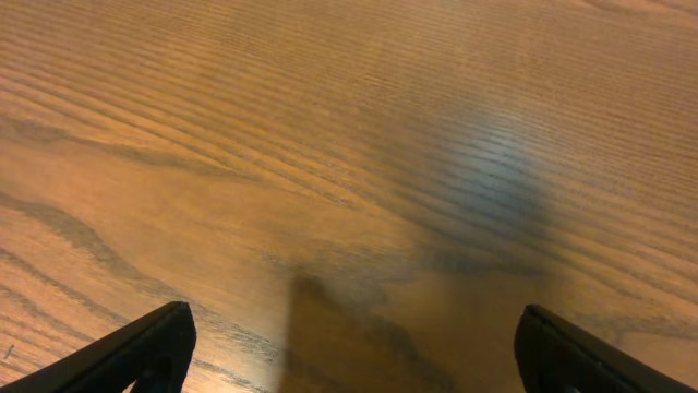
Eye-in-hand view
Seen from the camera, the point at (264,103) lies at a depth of 7.8 inches.
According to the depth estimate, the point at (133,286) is 6.3 inches from the camera.
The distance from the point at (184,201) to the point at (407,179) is 4.4 inches.
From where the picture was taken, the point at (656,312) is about 6.0 inches away.
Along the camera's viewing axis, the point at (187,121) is 7.6 inches out.
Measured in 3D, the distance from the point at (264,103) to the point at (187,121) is 1.7 inches.
